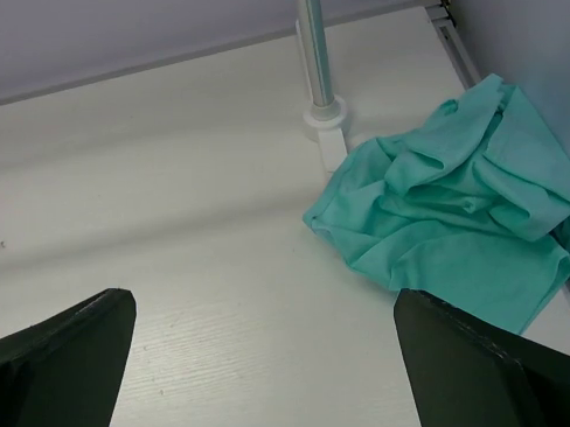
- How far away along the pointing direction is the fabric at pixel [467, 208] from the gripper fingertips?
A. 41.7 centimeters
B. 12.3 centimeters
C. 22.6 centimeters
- C. 22.6 centimeters
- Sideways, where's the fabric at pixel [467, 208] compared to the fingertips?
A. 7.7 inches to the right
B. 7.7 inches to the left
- A. 7.7 inches to the right
